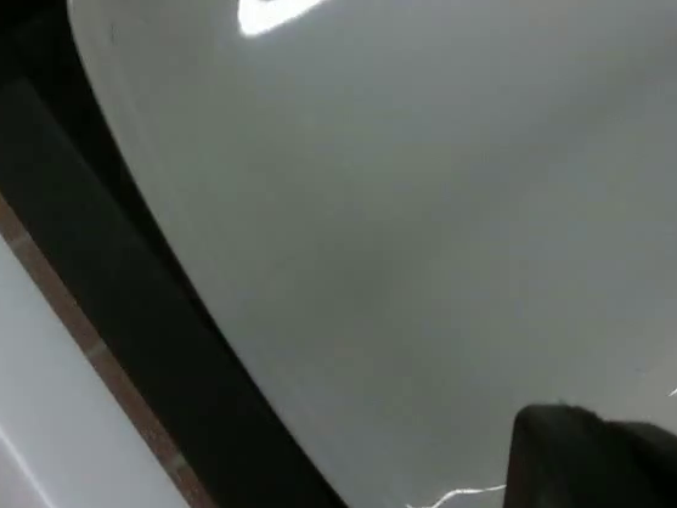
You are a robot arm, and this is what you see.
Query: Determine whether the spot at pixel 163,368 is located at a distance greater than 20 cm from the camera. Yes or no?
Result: Yes
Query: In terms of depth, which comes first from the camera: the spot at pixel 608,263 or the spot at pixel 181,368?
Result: spot at pixel 181,368
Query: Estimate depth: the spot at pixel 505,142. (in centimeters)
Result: 36.8
